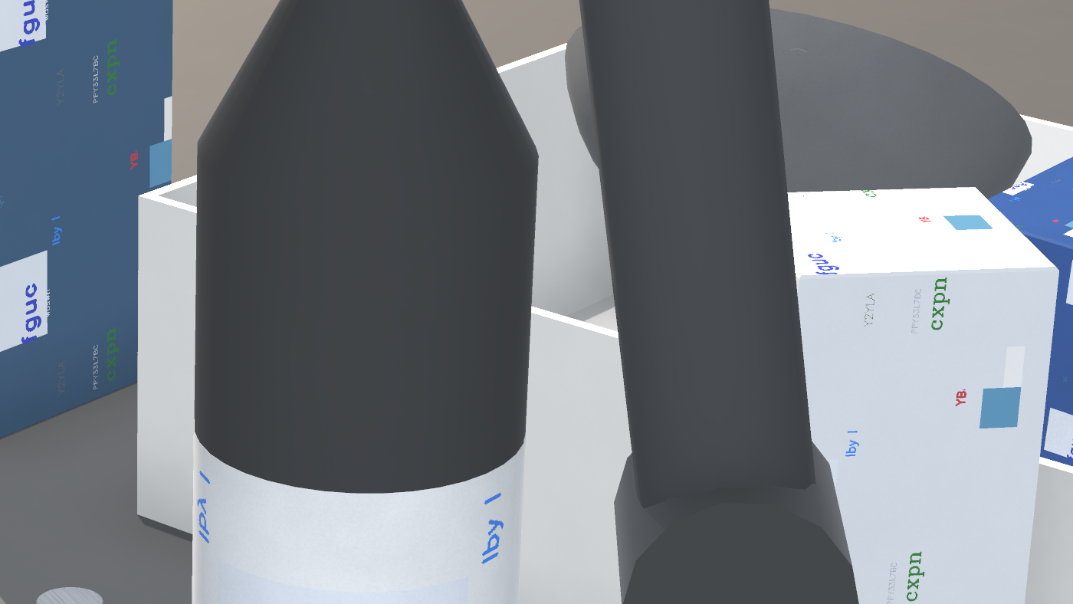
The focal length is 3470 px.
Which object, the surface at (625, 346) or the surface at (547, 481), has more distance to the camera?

the surface at (547, 481)

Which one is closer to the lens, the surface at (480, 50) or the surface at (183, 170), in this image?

the surface at (480, 50)

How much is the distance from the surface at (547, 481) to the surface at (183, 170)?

51.6cm

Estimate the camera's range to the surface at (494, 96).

87.9cm

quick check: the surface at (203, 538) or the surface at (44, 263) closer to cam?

the surface at (203, 538)

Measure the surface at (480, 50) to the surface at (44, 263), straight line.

44.6cm

